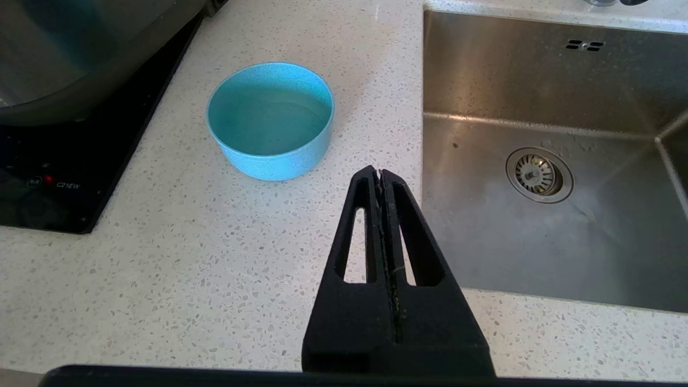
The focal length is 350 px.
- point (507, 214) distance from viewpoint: 18.0in.
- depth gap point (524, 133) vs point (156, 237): 9.1in.
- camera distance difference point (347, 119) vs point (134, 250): 2.5in.
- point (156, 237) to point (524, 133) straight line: 20.0in.
